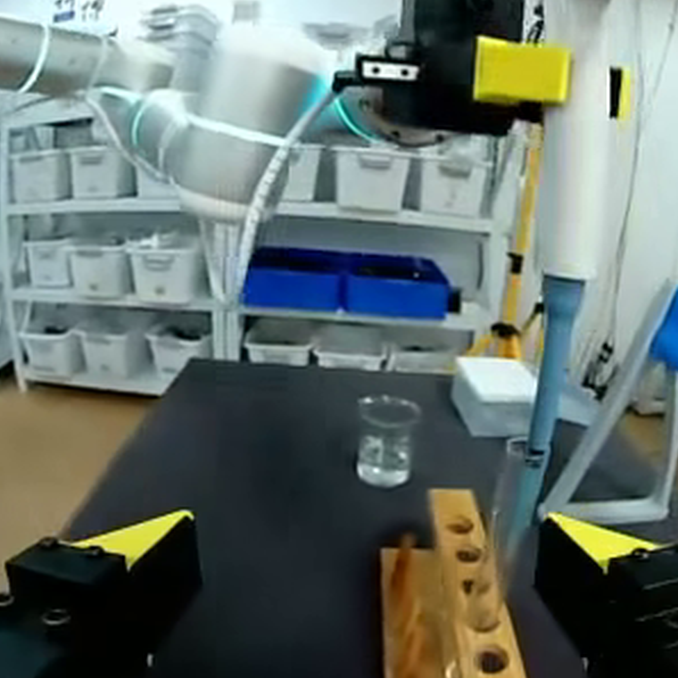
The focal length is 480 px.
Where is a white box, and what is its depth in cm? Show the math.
Pixel: (369, 174)
Endpoints: (337, 180), (406, 180)
Size in pixels = 406 − 337 = 69 px
True size ≈ 25.5 cm
Distance = focal length × true size / size in pixels = 480 × 25.5 / 69 = 177.4 cm
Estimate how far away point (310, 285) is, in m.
1.855
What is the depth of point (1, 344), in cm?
212.3
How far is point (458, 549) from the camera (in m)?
0.309
